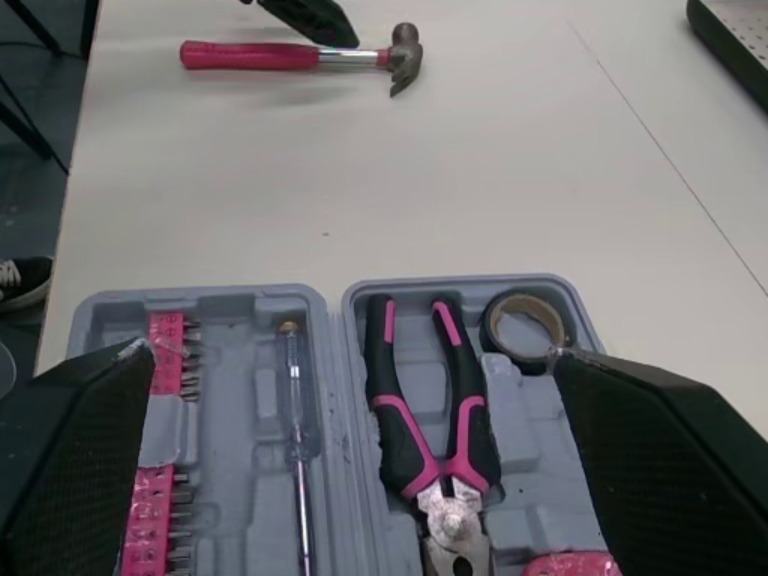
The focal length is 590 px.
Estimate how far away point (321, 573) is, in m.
0.21
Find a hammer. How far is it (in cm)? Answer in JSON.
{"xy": [399, 60], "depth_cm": 42.4}
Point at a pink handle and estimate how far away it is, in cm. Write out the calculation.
Location: (200, 54)
Edge pixels: (180, 54), (316, 58)
Size in the image = √((316 − 180)² + (58 − 54)²) = 136 px
Physical size ≈ 10.0 cm
Distance from the camera = focal length × physical size ÷ size in the image = 590 × 10.0 ÷ 136 = 43.4 cm
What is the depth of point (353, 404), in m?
0.25
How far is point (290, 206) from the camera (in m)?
0.35
